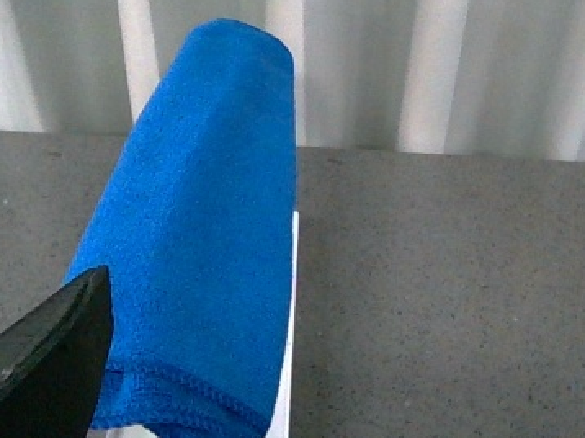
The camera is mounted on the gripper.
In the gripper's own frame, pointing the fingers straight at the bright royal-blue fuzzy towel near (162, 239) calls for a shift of 3 in to the left and 4 in down.
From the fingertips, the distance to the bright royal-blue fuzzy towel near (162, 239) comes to 8 in.
